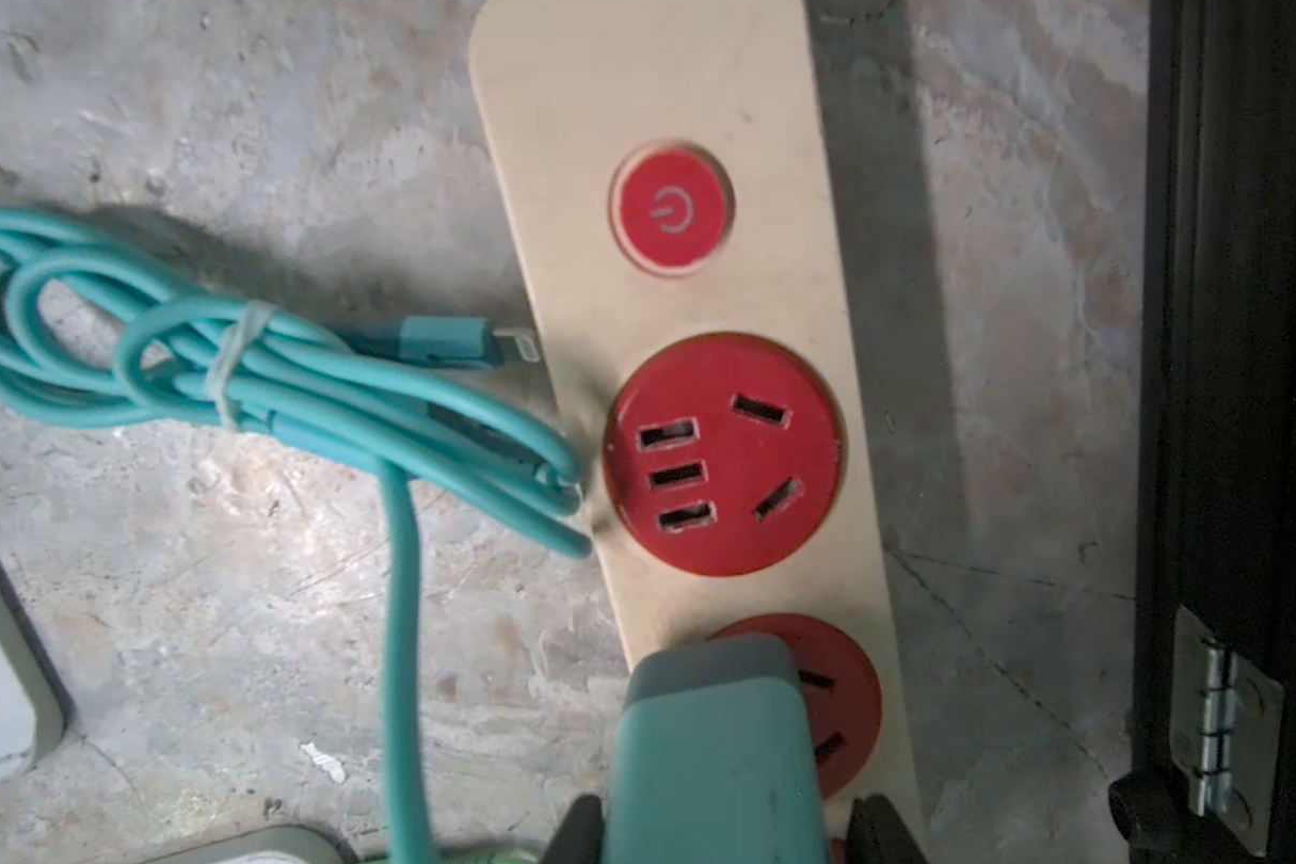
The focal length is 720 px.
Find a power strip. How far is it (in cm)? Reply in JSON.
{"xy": [639, 53], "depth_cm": 9.8}
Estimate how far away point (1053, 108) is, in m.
0.128
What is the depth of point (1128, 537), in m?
0.152
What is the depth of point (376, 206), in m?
0.126
